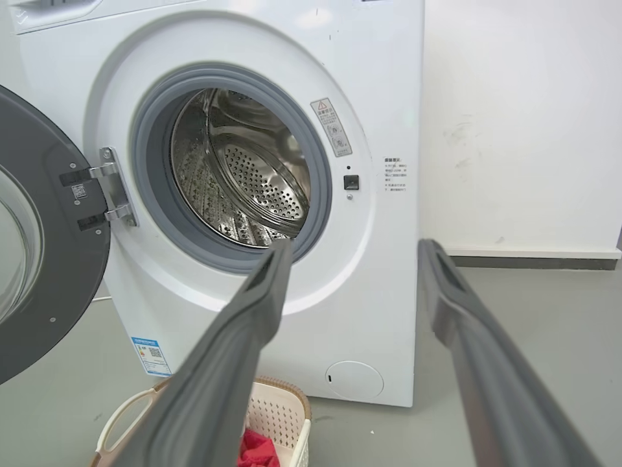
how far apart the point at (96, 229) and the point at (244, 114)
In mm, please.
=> 448
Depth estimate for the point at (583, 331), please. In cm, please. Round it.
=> 73
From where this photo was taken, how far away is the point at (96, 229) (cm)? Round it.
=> 56
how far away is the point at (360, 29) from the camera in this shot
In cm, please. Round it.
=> 36
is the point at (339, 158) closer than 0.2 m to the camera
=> no
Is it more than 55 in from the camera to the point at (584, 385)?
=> no
